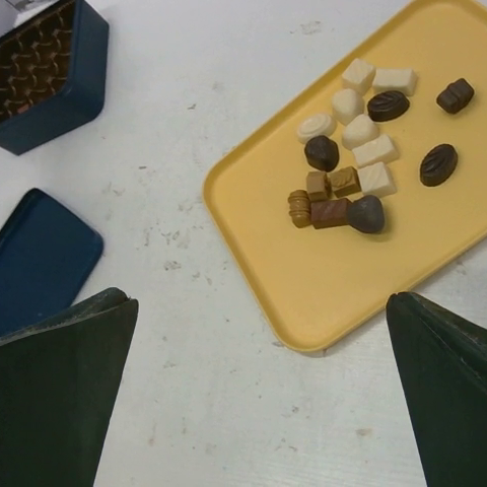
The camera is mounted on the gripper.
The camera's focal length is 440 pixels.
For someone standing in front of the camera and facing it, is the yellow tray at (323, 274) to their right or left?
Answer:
left
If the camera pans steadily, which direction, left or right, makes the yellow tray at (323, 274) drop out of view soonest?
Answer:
left
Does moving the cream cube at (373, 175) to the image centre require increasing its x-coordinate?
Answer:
no
